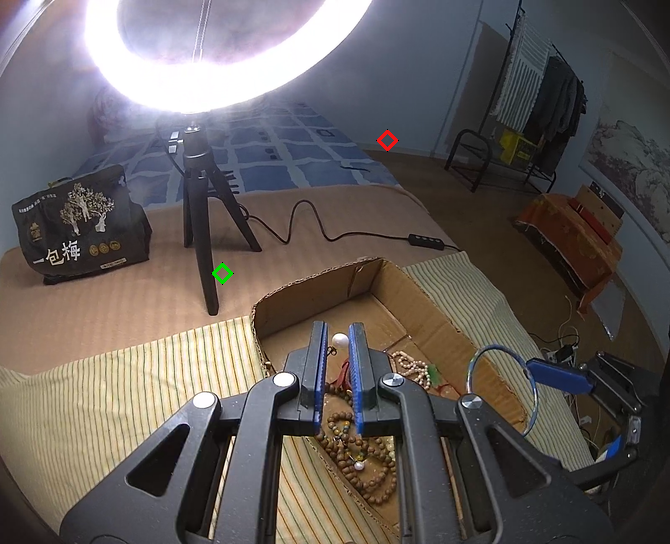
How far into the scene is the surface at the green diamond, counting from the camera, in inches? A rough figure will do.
12 inches
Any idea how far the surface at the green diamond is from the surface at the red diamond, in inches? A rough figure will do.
67 inches
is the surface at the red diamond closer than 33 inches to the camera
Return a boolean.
false
